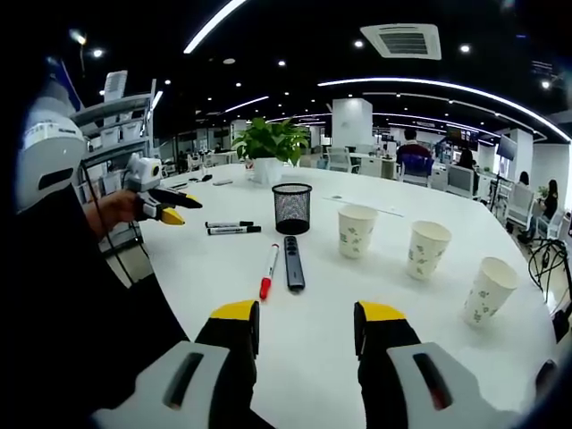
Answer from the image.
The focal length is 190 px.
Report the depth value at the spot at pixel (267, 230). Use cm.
44.3 cm from the camera.
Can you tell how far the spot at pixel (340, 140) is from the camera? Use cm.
It's roughly 507.5 cm from the lens.
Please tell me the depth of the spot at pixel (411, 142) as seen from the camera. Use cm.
Close to 225.5 cm.
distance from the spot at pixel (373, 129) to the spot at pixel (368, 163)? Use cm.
They're about 353.7 cm apart.
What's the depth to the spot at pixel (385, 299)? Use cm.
Somewhere near 23.3 cm.
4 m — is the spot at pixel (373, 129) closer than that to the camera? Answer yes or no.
No.
